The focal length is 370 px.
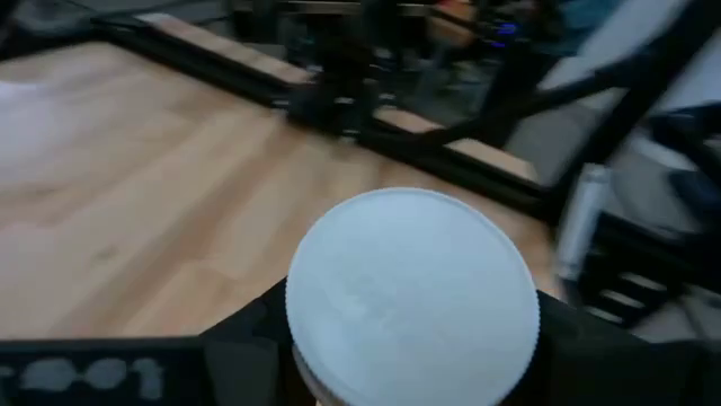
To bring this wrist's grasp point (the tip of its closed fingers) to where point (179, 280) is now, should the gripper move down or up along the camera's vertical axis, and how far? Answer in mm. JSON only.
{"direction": "down", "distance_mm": 41}

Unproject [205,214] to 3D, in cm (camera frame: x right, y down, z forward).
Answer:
(-15.4, 0.8, 35.6)

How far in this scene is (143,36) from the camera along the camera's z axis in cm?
58.8

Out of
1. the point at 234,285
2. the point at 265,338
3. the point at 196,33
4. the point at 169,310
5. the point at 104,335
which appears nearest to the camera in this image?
the point at 265,338

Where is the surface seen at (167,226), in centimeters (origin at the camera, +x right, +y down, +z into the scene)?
(-18.0, 1.8, 33.2)

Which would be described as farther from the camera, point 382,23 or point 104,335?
point 382,23

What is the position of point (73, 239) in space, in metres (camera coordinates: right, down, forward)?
(-0.236, 0.027, 0.293)

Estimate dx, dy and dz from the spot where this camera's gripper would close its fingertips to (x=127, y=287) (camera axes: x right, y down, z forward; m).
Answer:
(-0.191, 0.043, 0.168)

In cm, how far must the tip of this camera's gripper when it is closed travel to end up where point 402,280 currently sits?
4.3

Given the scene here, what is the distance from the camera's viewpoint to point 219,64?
0.59 meters

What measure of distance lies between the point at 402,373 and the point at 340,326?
0.043 feet

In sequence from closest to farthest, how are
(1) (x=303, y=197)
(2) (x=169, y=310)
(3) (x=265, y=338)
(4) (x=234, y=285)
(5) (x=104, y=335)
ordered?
(3) (x=265, y=338) → (5) (x=104, y=335) → (2) (x=169, y=310) → (4) (x=234, y=285) → (1) (x=303, y=197)

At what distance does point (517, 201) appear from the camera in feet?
1.78

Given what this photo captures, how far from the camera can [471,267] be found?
2.69 inches

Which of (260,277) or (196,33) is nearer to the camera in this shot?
(260,277)

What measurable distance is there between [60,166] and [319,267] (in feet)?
1.32

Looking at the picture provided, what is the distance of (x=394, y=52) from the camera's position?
12.89 inches

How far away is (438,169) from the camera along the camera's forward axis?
0.55 metres

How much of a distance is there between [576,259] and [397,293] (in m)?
0.47

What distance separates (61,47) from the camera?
51.0 centimetres

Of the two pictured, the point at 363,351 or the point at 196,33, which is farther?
the point at 196,33

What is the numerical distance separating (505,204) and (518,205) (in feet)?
0.06

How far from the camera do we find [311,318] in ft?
0.21

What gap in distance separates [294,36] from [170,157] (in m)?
0.20

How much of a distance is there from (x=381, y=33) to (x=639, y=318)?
598 mm

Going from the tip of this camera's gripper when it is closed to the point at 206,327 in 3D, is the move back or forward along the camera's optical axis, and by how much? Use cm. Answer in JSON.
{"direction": "forward", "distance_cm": 16.3}

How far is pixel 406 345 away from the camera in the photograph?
6.3cm
